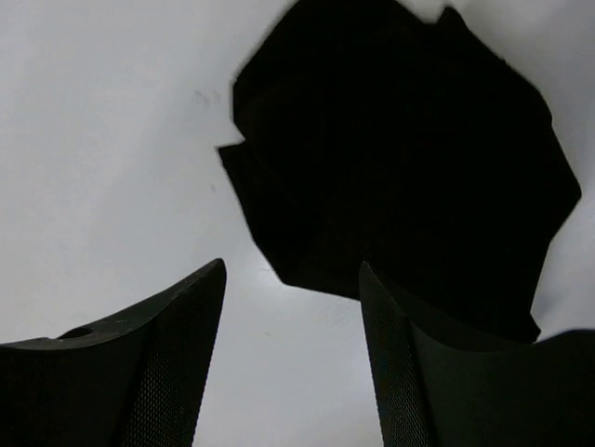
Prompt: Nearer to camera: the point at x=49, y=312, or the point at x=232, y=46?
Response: the point at x=232, y=46

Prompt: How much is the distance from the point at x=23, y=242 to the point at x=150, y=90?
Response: ~313mm

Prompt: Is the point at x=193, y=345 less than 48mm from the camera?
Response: no

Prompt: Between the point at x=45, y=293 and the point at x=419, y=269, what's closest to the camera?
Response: the point at x=419, y=269

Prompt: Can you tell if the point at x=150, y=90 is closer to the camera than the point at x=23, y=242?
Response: yes

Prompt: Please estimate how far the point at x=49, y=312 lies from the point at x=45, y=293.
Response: ~29mm

